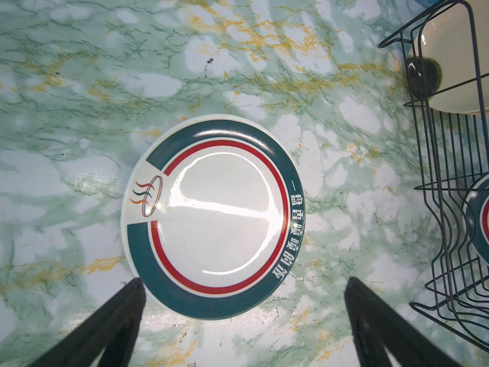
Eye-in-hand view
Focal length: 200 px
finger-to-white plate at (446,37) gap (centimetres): 43.8
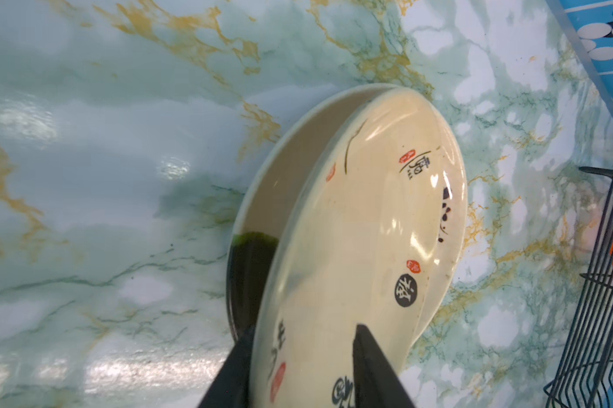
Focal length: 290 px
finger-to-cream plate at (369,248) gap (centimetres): 6.5
